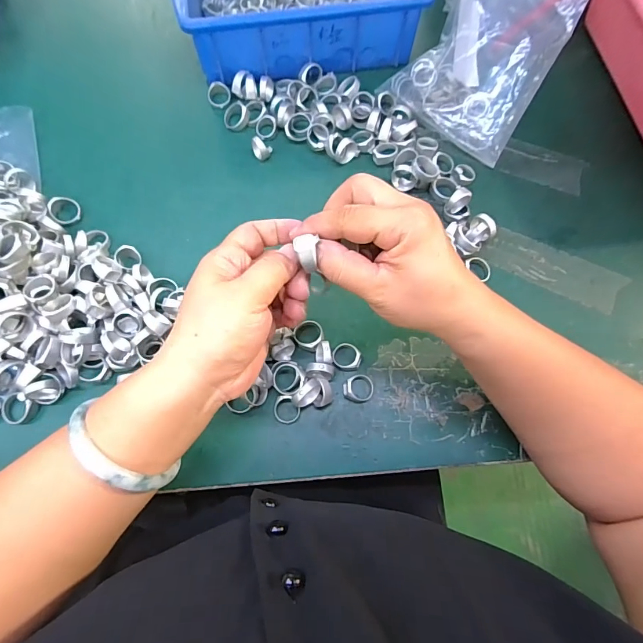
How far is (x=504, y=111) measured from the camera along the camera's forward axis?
37.1cm

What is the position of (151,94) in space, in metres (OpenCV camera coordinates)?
(-0.184, -0.245, 0.419)

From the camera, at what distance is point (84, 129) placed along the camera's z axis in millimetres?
401

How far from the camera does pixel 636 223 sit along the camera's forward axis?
0.373 metres

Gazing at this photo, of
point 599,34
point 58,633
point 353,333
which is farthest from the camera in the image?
point 599,34

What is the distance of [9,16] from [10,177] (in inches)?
9.66

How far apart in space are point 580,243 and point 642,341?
0.100 meters

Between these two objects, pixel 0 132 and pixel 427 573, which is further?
pixel 0 132

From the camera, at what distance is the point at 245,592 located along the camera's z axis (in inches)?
6.87

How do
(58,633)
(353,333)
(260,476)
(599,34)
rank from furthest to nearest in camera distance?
(599,34)
(353,333)
(260,476)
(58,633)

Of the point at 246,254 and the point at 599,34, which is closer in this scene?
the point at 246,254

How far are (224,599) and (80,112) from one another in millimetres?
468

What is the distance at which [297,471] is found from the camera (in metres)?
0.296

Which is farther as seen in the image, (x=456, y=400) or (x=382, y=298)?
(x=456, y=400)

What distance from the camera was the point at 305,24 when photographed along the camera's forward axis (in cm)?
36.8

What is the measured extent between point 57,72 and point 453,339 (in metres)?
0.505

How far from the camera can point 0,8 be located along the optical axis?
1.474ft

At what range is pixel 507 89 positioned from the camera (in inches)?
14.46

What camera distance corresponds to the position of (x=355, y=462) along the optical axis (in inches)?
11.80

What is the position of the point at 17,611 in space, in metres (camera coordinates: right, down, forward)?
(-0.157, 0.150, 0.196)

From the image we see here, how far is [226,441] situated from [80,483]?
11.4 cm

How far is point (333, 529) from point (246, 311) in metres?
0.132

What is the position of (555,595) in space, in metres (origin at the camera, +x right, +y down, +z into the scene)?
(0.112, 0.131, 0.185)
